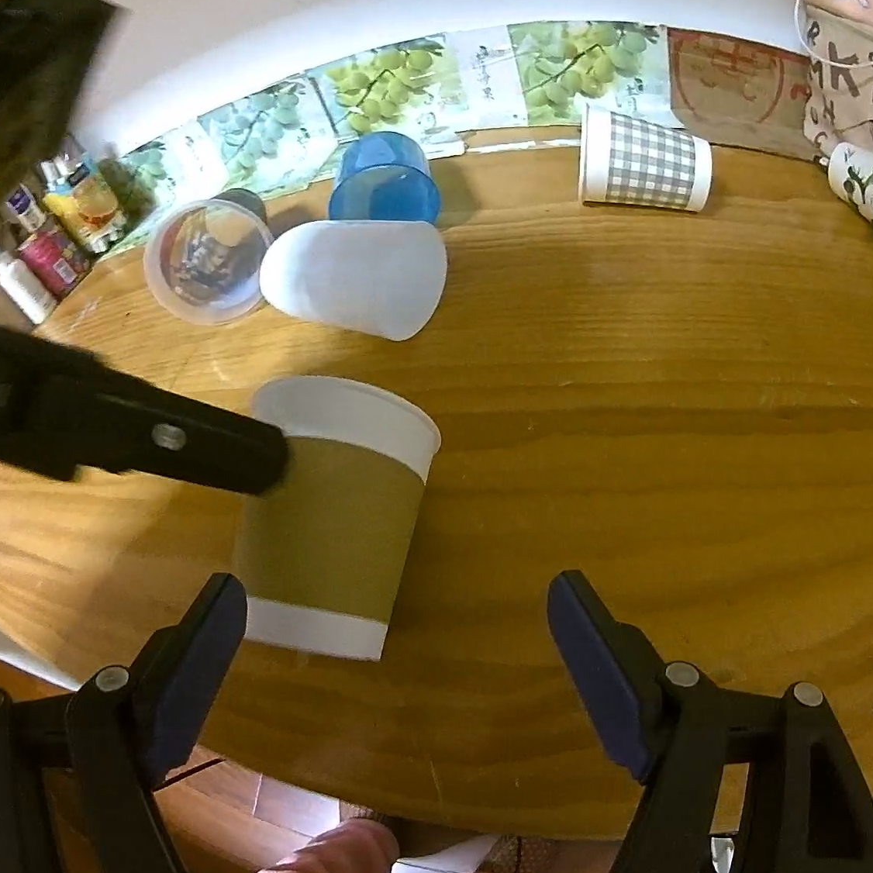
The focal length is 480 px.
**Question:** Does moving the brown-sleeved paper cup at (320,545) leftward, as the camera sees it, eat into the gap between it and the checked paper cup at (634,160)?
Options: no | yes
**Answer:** no

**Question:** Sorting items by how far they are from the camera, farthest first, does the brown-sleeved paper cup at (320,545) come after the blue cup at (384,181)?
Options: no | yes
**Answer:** yes

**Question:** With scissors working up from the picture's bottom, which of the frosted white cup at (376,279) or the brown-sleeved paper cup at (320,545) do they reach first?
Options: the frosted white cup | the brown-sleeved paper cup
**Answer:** the brown-sleeved paper cup

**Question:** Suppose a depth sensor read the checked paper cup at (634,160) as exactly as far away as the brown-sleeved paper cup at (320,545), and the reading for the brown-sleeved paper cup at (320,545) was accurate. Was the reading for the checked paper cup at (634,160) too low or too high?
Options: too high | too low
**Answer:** too low

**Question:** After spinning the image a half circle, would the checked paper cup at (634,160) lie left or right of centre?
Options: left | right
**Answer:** left

